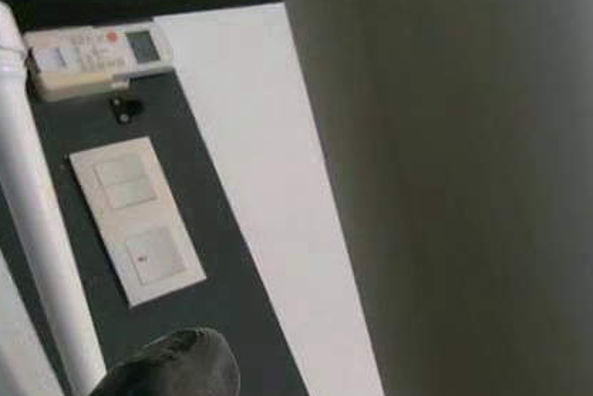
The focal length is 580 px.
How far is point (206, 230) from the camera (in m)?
0.58
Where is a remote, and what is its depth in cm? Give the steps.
Position in the image: (91, 54)
Opposite edges: (96, 28), (104, 91)
Size in the image = sqrt((104 - 96)**2 + (91 - 28)**2) = 64 px
True size ~ 6.5 cm
Distance from the camera = focal length * true size / size in the image = 580 * 6.5 / 64 = 58.9 cm
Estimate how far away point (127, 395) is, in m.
0.07
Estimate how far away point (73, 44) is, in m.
0.55
